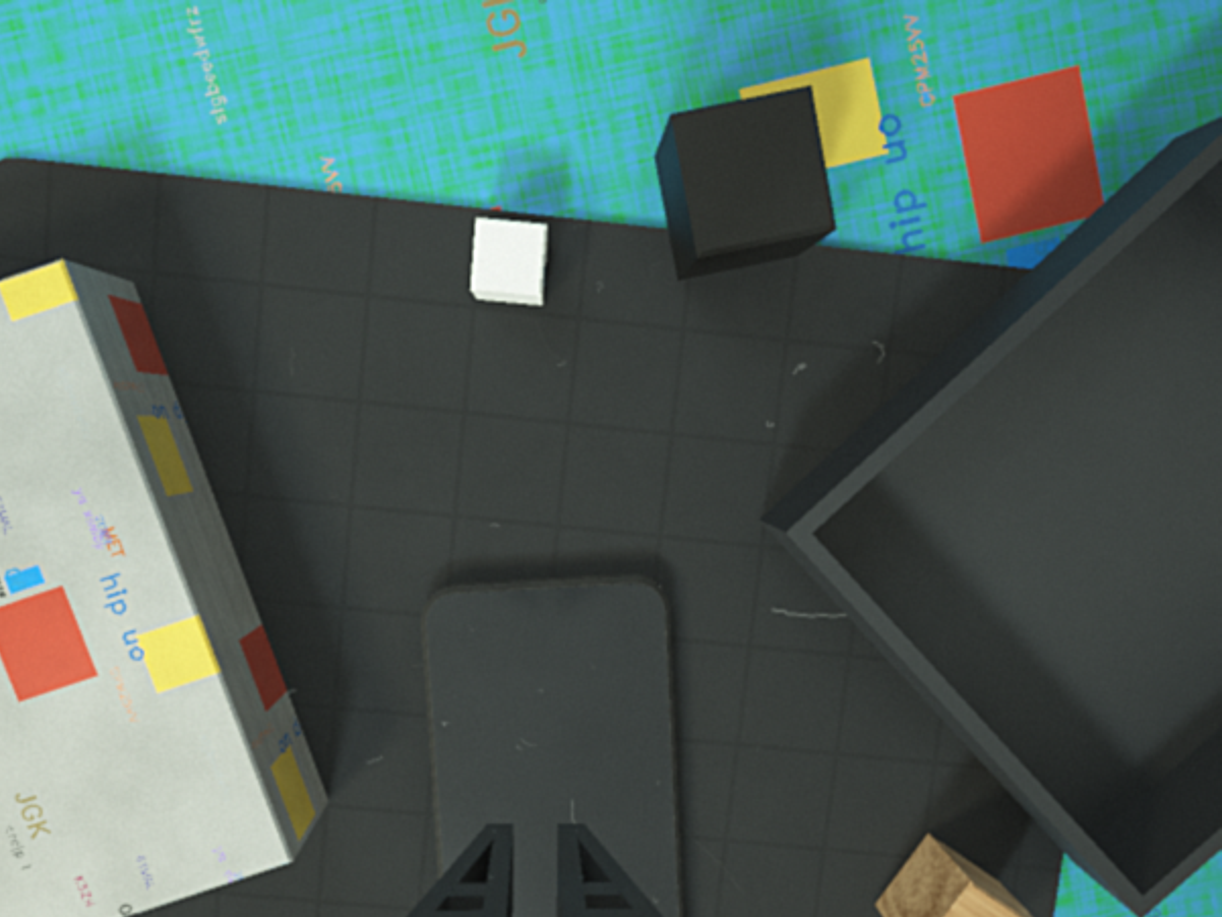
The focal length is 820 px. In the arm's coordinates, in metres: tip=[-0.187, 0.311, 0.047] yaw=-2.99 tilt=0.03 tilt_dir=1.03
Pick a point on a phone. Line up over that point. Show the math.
Phone: pixel (556, 735)
Going straight down, the gripper lands at: (543, 671)
Offset right in the image: about 0.004 m
Offset up in the image: about -0.020 m
Image right, in the arm's axes = (cos(yaw), sin(yaw)) = (cos(-2.99), sin(-2.99)) = (-0.989, -0.151)
Image up, in the arm's axes = (-sin(yaw), cos(yaw)) = (0.151, -0.989)
Move = offset right * image right + offset up * image up = 0.004 * (-0.989, -0.151) + (-0.020) * (0.151, -0.989) = (-0.007, 0.019) m
Target = tip + move = (-0.187, 0.311) + (-0.007, 0.019) = (-0.194, 0.330) m
Distance to move = sqrt((-0.007)^2 + 0.019^2) = 0.02025 m
Lined up before the move (within 0.02 m)? 0.02025 >= 0.02, so no
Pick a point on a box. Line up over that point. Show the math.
Box: pixel (82, 633)
Going straight down, the gripper lands at: (543, 671)
Offset right in the image: about -0.120 m
Offset up in the image: about 0.017 m
Image right, in the arm's axes = (cos(yaw), sin(yaw)) = (cos(-2.99), sin(-2.99)) = (-0.989, -0.151)
Image up, in the arm's axes = (-sin(yaw), cos(yaw)) = (0.151, -0.989)
Move = offset right * image right + offset up * image up = -0.120 * (-0.989, -0.151) + 0.017 * (0.151, -0.989) = (0.121, 0.001) m
Target = tip + move = (-0.187, 0.311) + (0.121, 0.001) = (-0.066, 0.312) m
Distance to move = sqrt(0.121^2 + 0.001^2) = 0.121 m
Lined up before the move (within 0.02 m)? 0.121 >= 0.02, so no
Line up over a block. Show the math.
Block: pixel (509, 261)
Going straight down, the gripper lands at: (543, 671)
Offset right in the image: about -0.011 m
Offset up in the image: about 0.118 m
Image right, in the arm's axes = (cos(yaw), sin(yaw)) = (cos(-2.99), sin(-2.99)) = (-0.989, -0.151)
Image up, in the arm's axes = (-sin(yaw), cos(yaw)) = (0.151, -0.989)
Move = offset right * image right + offset up * image up = -0.011 * (-0.989, -0.151) + 0.118 * (0.151, -0.989) = (0.029, -0.115) m
Target = tip + move = (-0.187, 0.311) + (0.029, -0.115) = (-0.158, 0.196) m
Distance to move = sqrt(0.029^2 + (-0.115)^2) = 0.119 m
Lined up before the move (within 0.02 m)? 0.119 >= 0.02, so no
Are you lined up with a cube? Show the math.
Cube: pixel (958, 915)
Going straight down, the gripper lands at: (543, 671)
Offset right in the image: about 0.119 m
Offset up in the image: about -0.064 m
Image right, in the arm's axes = (cos(yaw), sin(yaw)) = (cos(-2.99), sin(-2.99)) = (-0.989, -0.151)
Image up, in the arm's axes = (-sin(yaw), cos(yaw)) = (0.151, -0.989)
Move = offset right * image right + offset up * image up = 0.119 * (-0.989, -0.151) + (-0.064) * (0.151, -0.989) = (-0.127, 0.045) m
Target = tip + move = (-0.187, 0.311) + (-0.127, 0.045) = (-0.314, 0.356) m
Distance to move = sqrt((-0.127)^2 + 0.045^2) = 0.135 m
Lined up (within 0.02 m)? 0.135 >= 0.02, so no
